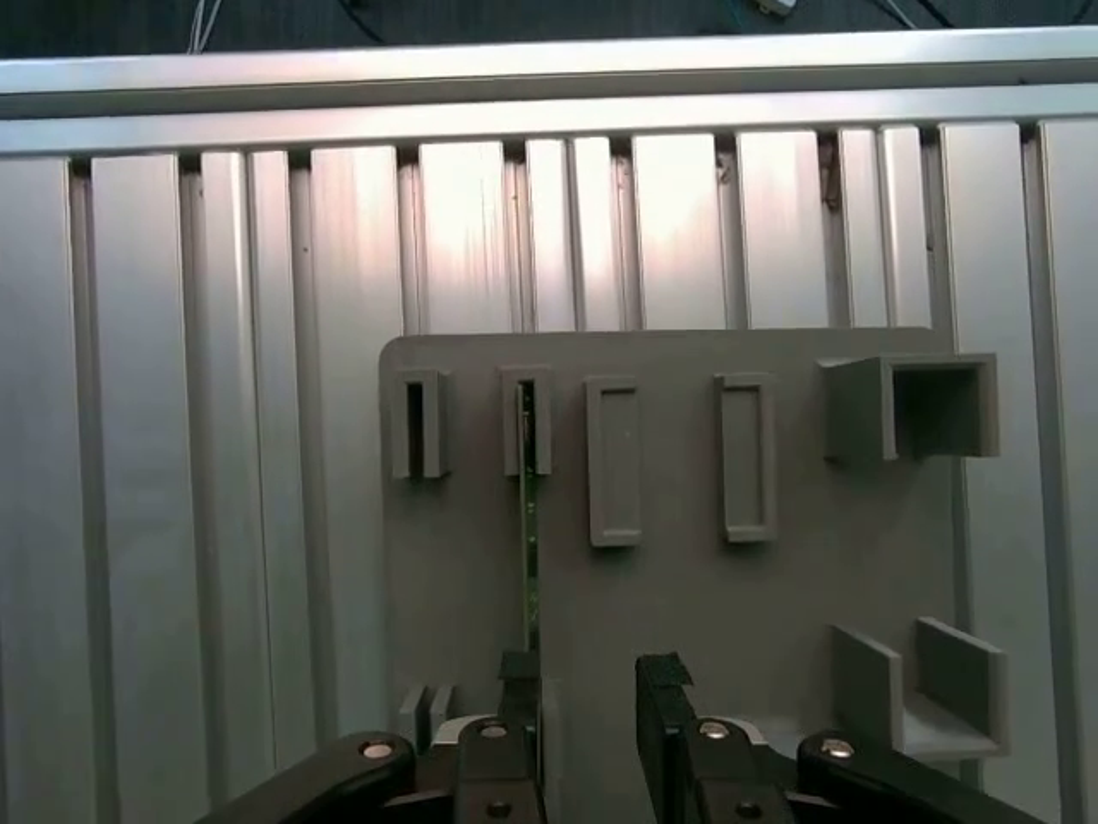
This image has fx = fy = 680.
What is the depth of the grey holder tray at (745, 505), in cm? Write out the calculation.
Actual size ≈ 20.5 cm
Edges: (388, 583), (952, 567)
Size in pixels = sqrt((952 - 388)^2 + (583 - 567)^2) = 564 px
Depth = focal length * actual size / size in pixels = 680 * 20.5 / 564 = 24.7 cm
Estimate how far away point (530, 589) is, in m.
0.234
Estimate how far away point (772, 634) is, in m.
0.244
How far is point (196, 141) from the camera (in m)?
0.248
